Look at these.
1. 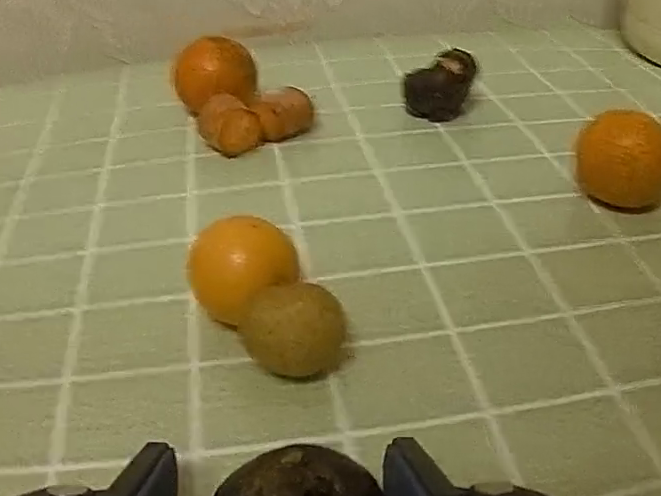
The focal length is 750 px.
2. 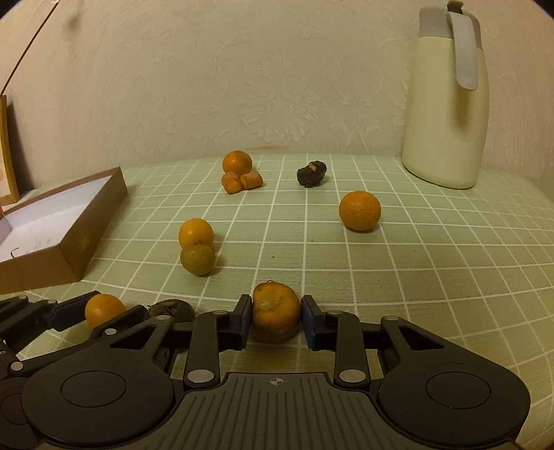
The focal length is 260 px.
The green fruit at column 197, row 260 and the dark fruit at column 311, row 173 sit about 7.1 inches from each other.
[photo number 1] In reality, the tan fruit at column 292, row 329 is 1.1 inches wide.
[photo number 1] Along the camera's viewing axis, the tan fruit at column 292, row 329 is 7.6 inches out.
